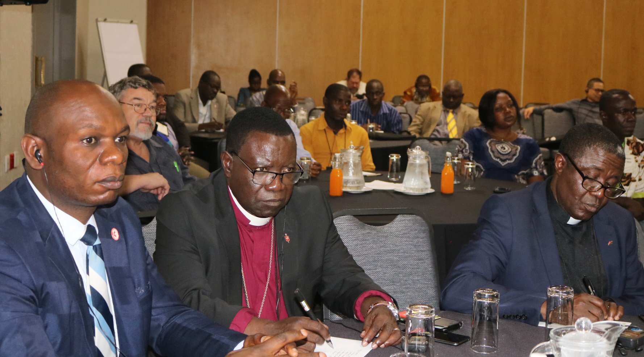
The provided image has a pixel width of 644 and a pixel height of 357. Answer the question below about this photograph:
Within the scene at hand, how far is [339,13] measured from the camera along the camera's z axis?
483 inches

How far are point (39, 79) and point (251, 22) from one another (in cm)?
593

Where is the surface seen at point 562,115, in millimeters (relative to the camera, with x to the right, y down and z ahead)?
(3439, -903, 8836)

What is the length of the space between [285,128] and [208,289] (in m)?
0.58

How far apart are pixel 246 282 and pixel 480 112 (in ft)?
11.1

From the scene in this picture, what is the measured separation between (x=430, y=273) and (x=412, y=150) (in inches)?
74.3

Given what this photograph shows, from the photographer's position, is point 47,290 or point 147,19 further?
point 147,19

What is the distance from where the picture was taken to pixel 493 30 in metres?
12.9

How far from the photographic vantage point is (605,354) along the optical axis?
4.14 ft

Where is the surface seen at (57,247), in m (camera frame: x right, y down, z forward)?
(-0.62, 0.16, 1.44)

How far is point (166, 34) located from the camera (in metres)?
11.5

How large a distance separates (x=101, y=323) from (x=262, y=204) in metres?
0.67

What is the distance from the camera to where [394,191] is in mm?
4027

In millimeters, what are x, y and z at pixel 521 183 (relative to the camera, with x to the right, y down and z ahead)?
(1460, 33, 4527)

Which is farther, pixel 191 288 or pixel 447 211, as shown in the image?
pixel 447 211

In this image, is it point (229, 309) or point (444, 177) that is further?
point (444, 177)

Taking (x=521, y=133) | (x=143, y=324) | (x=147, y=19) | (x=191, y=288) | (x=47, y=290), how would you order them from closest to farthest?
(x=47, y=290), (x=143, y=324), (x=191, y=288), (x=521, y=133), (x=147, y=19)

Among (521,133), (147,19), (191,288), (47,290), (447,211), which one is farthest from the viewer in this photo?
(147,19)

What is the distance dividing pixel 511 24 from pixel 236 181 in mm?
12086

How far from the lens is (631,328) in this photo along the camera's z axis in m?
1.67

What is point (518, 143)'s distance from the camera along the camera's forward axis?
4.80 metres

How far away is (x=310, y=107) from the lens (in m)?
10.3

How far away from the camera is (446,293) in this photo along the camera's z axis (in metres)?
2.08
